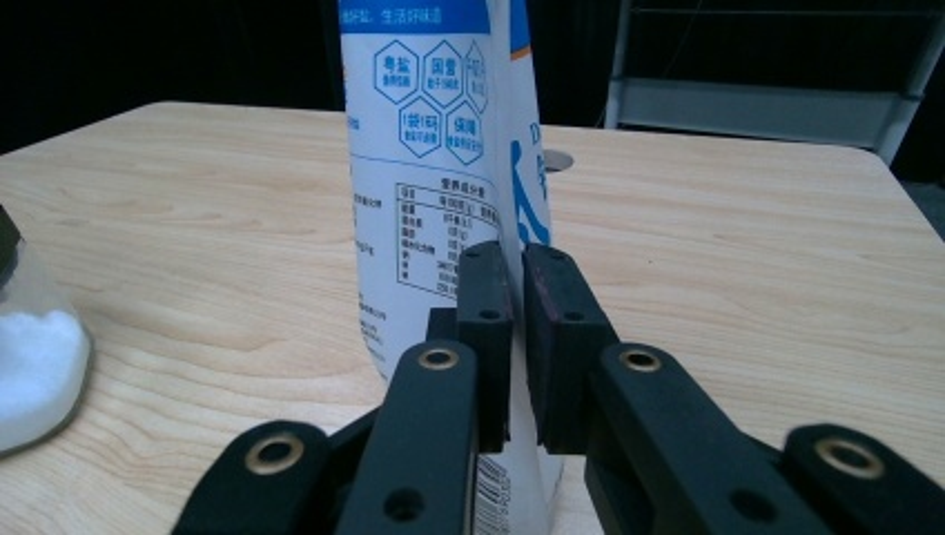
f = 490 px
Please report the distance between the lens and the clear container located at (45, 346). Around 8 inches
